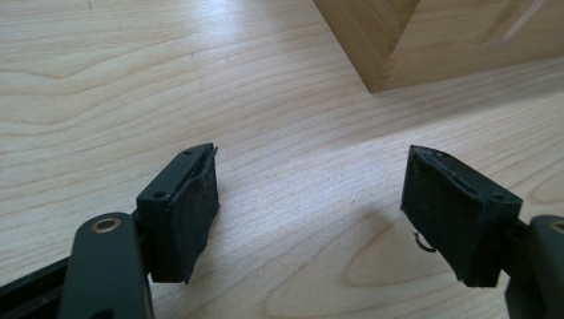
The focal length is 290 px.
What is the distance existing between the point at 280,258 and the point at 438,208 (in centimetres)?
5.3

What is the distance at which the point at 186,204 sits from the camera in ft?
0.23

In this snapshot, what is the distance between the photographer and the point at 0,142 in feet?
0.36

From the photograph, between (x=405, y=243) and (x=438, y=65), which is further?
(x=438, y=65)

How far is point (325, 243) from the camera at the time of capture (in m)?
0.10

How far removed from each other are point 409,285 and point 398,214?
25 mm

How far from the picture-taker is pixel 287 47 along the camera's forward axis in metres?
0.15

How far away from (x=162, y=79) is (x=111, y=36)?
0.04m

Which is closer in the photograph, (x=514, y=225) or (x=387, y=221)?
(x=514, y=225)

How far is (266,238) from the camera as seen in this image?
10.2 centimetres

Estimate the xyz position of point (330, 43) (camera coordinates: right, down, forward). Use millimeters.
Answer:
(26, -63, 155)

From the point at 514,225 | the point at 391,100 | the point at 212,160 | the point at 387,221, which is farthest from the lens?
the point at 391,100

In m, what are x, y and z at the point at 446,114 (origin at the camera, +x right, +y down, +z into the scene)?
(0.079, -0.022, 0.138)

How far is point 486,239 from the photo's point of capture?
6.5 centimetres

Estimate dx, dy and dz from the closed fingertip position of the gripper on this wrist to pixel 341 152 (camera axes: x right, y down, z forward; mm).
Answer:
(15, -5, 11)

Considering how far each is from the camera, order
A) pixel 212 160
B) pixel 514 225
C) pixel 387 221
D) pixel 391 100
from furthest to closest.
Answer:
pixel 391 100 → pixel 387 221 → pixel 212 160 → pixel 514 225

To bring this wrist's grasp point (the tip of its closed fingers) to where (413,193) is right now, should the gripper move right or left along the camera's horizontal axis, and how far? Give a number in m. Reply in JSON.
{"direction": "right", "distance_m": 0.031}

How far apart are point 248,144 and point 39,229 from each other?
0.08 meters

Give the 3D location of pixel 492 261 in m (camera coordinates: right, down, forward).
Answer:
(0.049, 0.024, 0.066)

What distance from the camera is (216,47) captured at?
14.5 centimetres

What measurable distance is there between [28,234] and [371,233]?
0.12 m

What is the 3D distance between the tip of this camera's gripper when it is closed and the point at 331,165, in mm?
13

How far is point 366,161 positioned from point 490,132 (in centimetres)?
6.6

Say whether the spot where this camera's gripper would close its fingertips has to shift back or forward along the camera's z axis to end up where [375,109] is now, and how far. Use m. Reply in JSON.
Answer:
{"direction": "forward", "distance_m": 0.024}

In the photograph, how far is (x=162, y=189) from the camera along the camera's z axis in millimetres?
67

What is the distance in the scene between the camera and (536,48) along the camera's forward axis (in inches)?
6.12

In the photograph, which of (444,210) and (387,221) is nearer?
(444,210)
